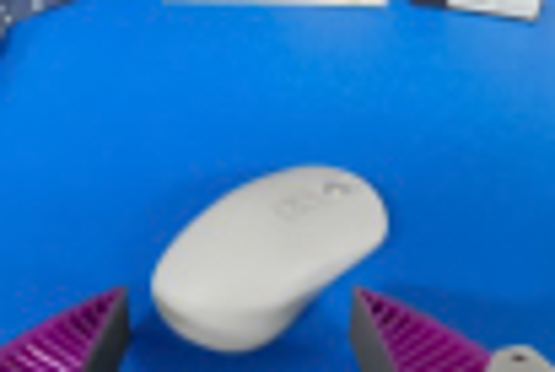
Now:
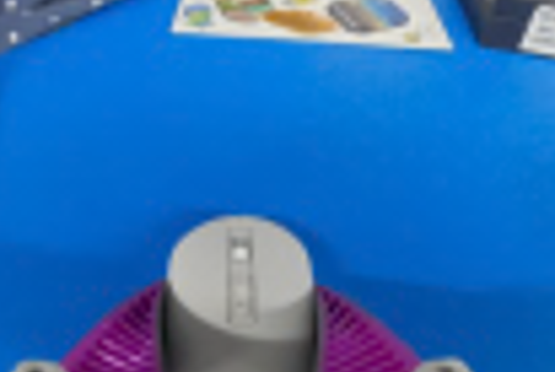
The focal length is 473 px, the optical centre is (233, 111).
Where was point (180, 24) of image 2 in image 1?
out of view
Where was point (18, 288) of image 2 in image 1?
[37, 154]
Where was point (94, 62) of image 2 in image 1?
[101, 20]
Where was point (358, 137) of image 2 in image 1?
[302, 58]
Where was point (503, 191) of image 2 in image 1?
[423, 93]
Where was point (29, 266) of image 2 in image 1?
[47, 140]
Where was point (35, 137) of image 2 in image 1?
[54, 66]
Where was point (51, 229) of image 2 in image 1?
[65, 117]
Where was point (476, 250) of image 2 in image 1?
[397, 127]
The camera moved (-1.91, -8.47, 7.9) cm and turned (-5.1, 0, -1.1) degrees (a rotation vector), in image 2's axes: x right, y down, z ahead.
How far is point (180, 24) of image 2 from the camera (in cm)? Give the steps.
In image 1: out of view, so can't triangulate
Depth by eye ≈ 34.4 cm
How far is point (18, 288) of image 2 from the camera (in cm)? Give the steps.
In image 1: (37, 154)
Lens distortion: too large to triangulate
Depth by eye ≈ 19.7 cm
